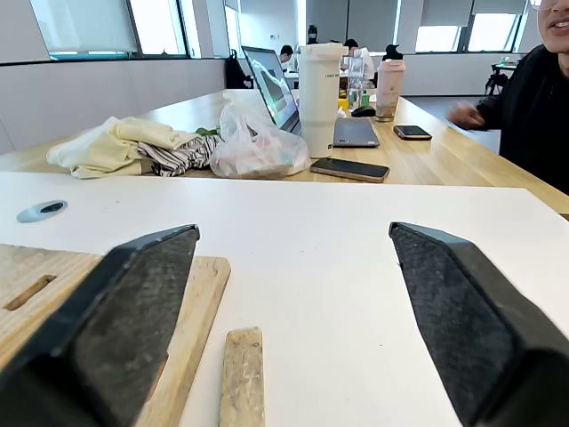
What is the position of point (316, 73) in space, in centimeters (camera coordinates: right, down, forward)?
(5.2, -28.5, 51.2)

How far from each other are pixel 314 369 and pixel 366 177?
1.279ft

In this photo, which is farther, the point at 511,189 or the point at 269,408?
the point at 511,189

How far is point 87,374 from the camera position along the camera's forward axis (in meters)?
0.051

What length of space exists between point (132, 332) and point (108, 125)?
56.3 centimetres

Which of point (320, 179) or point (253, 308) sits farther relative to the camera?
point (320, 179)

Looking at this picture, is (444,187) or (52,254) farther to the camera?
(444,187)

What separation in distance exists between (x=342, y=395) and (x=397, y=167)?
485mm

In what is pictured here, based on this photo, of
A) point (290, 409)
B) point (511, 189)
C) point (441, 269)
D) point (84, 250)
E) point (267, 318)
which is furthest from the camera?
point (511, 189)

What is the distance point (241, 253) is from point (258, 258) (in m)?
0.021

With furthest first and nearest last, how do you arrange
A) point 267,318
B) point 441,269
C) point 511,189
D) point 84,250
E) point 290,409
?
point 511,189 > point 84,250 > point 267,318 > point 290,409 > point 441,269

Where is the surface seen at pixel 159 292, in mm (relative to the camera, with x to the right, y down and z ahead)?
(-35, 19, 74)

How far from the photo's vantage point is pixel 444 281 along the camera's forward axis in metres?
0.068

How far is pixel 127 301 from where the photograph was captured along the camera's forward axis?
0.062 metres

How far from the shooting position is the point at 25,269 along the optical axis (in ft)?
0.771

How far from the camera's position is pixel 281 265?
0.279 m

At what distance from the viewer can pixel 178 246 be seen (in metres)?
0.085

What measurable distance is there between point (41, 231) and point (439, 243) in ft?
1.457

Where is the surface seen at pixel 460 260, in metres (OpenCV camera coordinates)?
(0.041, 0.009, 0.064)

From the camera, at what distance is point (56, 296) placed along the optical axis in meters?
0.210

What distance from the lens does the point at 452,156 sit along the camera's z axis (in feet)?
2.055

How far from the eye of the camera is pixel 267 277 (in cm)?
26.3

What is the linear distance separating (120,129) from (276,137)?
0.955 feet
